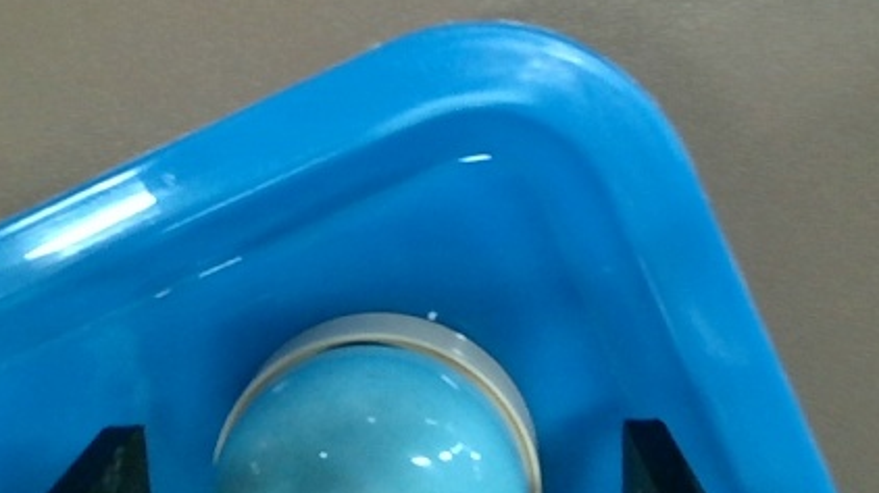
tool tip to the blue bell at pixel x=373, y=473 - 4 cm
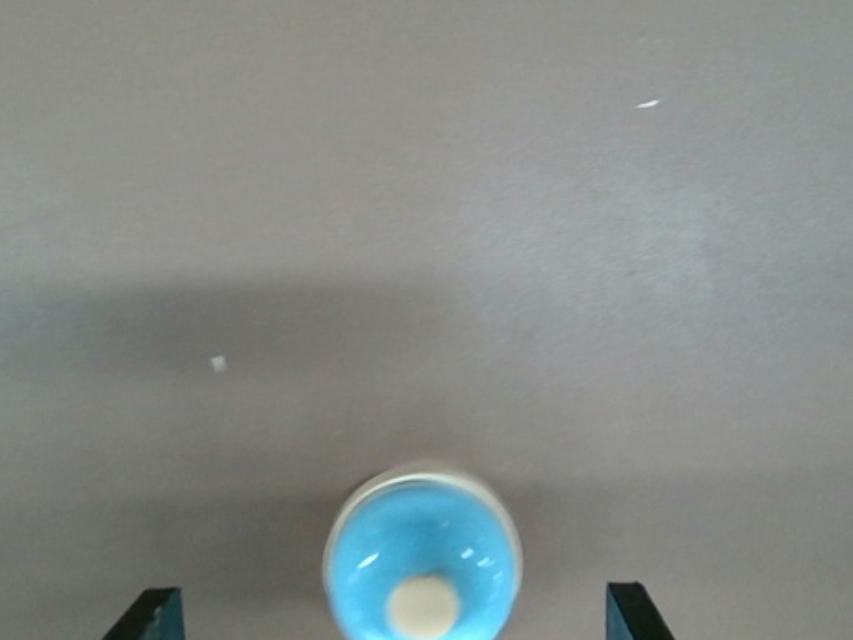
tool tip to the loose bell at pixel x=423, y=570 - 4 cm
